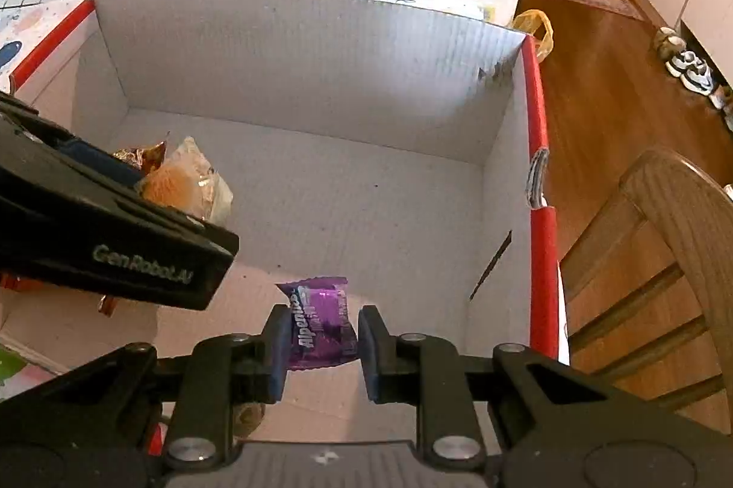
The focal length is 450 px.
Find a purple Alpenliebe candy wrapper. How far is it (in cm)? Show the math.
Location: (321, 322)
Endpoints: (312, 278), (324, 368)
Apparent span = √((324 - 312)² + (368 - 278)²) = 91 px
Physical span ≈ 3.0 cm
Distance = focal length × physical span / apparent span = 450 × 3.0 / 91 = 14.8 cm
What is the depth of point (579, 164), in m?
1.274
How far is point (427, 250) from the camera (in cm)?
25.3
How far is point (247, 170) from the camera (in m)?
0.287
